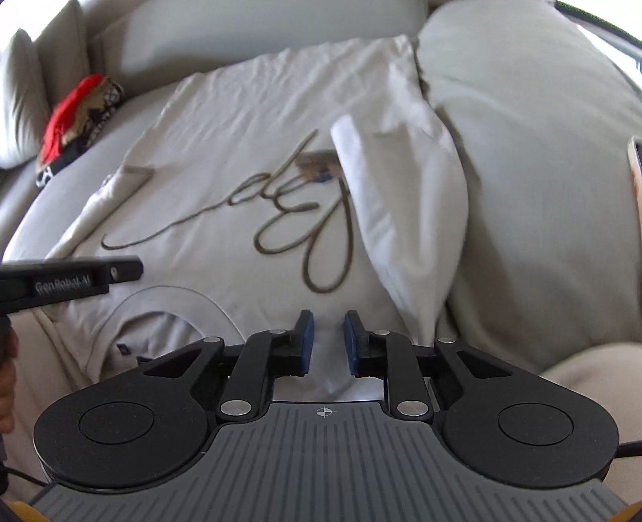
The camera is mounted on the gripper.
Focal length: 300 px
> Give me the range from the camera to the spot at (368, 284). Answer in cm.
17 cm
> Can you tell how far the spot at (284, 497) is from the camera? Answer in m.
0.04 m
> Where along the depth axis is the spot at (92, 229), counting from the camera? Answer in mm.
245 mm
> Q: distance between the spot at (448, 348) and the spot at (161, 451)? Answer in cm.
8 cm
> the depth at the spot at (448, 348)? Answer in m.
0.08 m
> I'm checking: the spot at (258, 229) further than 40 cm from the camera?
no
